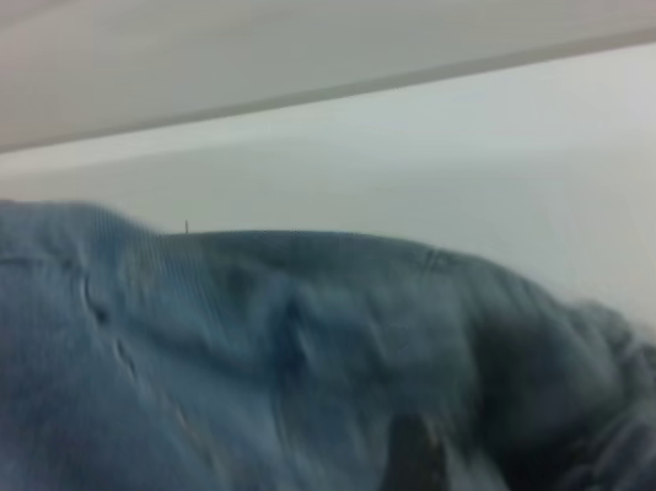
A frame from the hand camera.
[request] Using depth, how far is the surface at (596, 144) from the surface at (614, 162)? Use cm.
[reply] My estimate is 1.1 centimetres.
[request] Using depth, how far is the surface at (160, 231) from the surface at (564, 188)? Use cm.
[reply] My estimate is 21.2 centimetres.
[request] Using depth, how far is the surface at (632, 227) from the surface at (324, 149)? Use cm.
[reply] My estimate is 14.7 centimetres.
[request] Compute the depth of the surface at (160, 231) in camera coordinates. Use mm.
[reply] 399 millimetres from the camera.
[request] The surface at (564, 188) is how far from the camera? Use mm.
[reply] I'd say 287 millimetres.
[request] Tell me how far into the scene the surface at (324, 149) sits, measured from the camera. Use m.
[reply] I'd say 0.359 metres.
